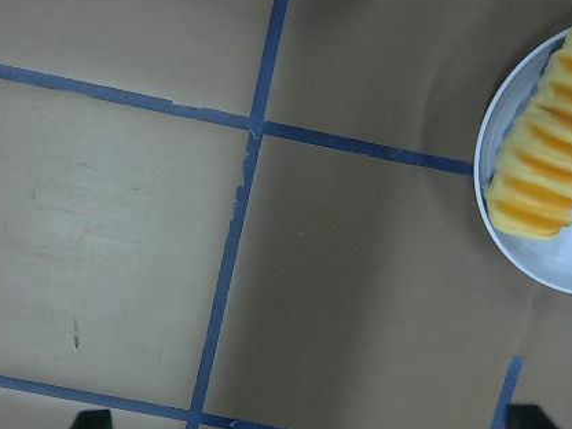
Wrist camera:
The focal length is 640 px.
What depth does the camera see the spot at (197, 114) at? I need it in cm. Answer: 45.5
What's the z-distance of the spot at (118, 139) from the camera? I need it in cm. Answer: 45.6
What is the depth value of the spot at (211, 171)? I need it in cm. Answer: 46.5
